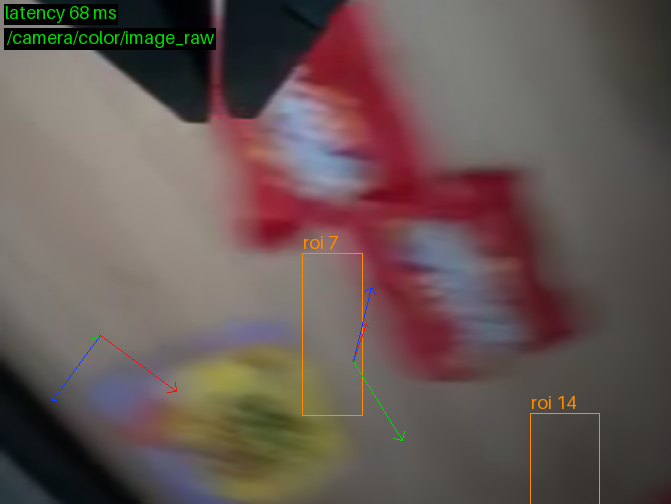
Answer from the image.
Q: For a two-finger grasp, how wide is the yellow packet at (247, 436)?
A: about 6.2 centimeters
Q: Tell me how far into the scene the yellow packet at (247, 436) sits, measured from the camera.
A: about 27.7 centimeters
